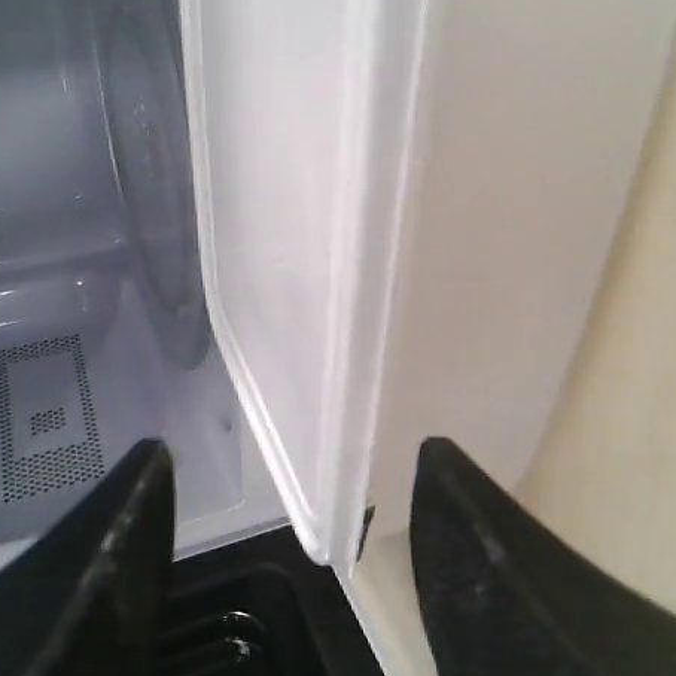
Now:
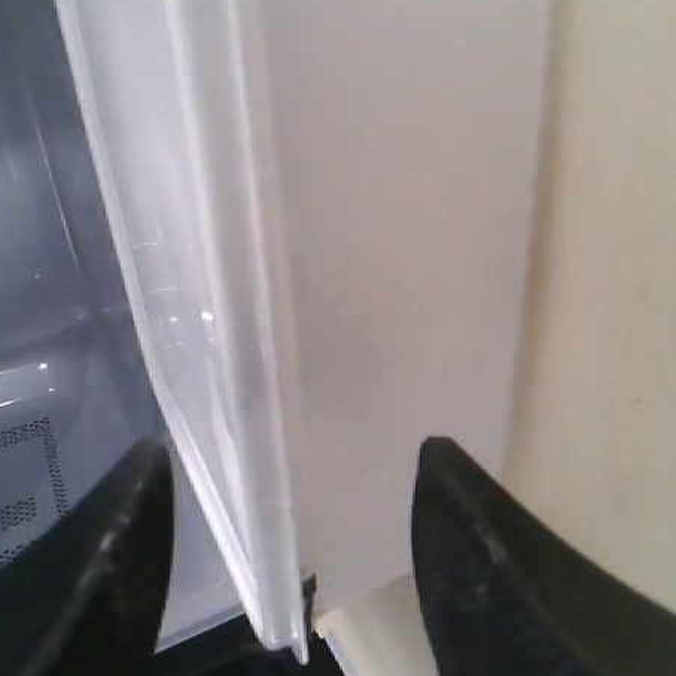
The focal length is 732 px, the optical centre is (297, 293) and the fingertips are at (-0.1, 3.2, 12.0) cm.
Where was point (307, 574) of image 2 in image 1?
[370, 503]
